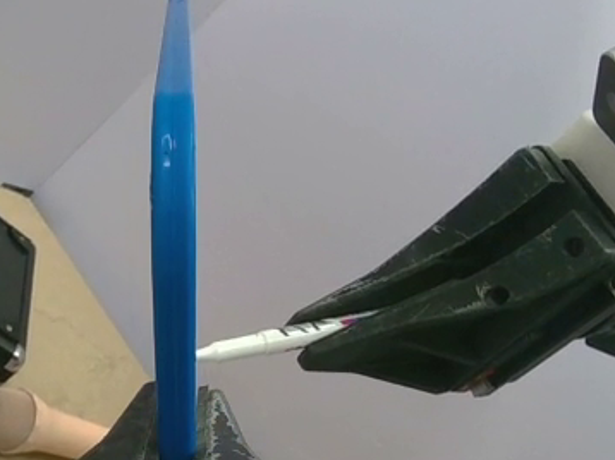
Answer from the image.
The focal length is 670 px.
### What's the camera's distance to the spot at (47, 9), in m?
About 0.74 metres.

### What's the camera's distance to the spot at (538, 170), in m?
About 0.28 metres.

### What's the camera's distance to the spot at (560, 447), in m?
About 0.72 metres.

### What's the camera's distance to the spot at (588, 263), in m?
About 0.26 metres.

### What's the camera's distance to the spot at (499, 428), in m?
About 0.74 metres.

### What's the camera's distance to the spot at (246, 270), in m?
About 0.85 metres.

